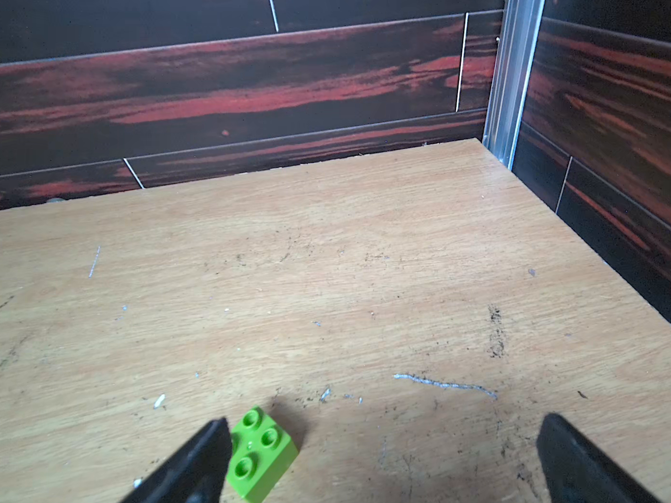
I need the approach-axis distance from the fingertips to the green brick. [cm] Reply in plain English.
In the gripper's forward direction, the gap from the tips to the green brick measures 4.1 centimeters.
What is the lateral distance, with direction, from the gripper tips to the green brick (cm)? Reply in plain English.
The TCP must translate sideways to align with the green brick, by 5.9 centimeters left.
